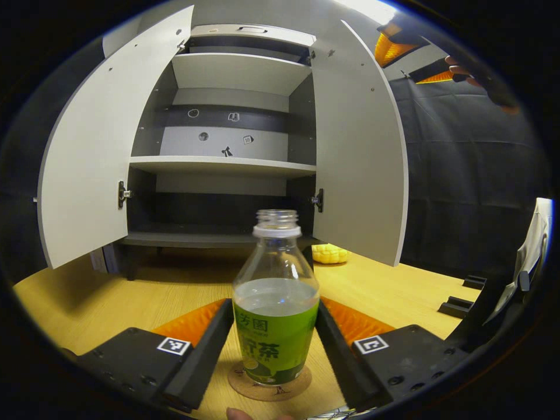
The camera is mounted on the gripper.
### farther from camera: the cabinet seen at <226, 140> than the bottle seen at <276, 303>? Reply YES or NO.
YES.

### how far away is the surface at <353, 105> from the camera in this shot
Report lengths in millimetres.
Somewhere near 312 millimetres.

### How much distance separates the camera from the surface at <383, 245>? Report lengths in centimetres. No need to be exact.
Approximately 27 centimetres.

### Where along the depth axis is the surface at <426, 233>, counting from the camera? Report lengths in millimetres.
Its depth is about 924 millimetres.

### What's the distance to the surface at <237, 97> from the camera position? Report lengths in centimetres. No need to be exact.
Looks like 63 centimetres.

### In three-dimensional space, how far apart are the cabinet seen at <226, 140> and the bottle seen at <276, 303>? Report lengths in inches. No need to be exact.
Around 27 inches.

